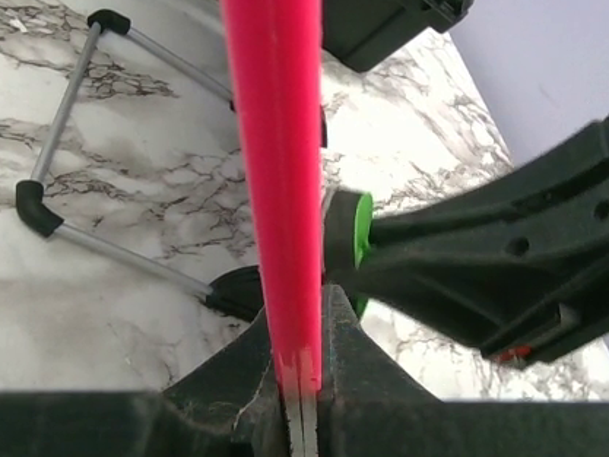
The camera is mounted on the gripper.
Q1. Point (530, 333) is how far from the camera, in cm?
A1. approximately 22.7 cm

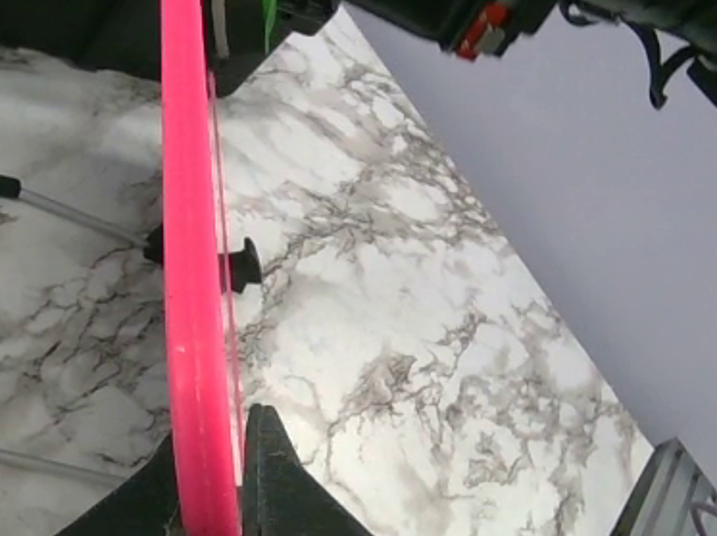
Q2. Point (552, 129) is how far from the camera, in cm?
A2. approximately 82.0 cm

